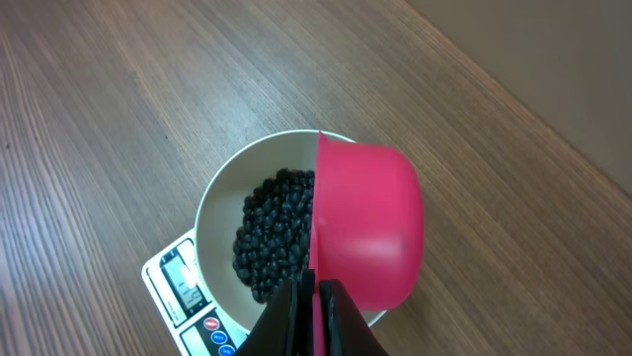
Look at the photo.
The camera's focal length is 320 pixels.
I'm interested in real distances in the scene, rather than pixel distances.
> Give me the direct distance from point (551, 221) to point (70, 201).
54.0cm.
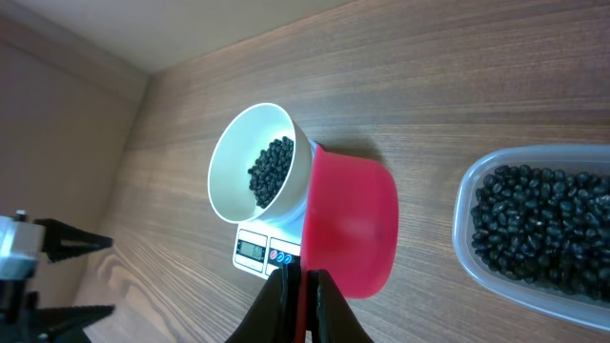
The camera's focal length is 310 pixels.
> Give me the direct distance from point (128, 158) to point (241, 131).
67.9cm.
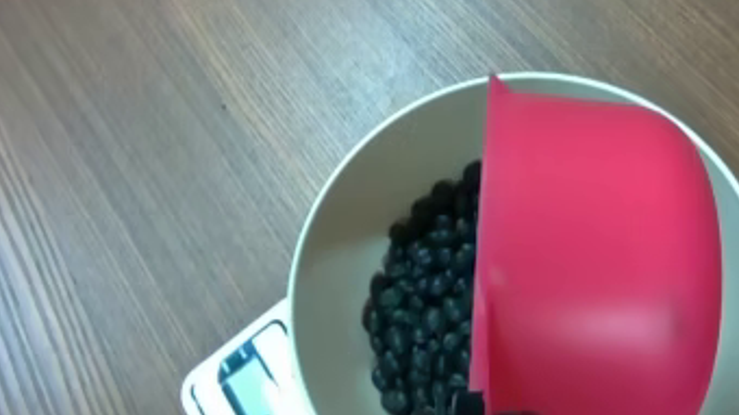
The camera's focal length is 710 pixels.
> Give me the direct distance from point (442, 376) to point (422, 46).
20.0cm.
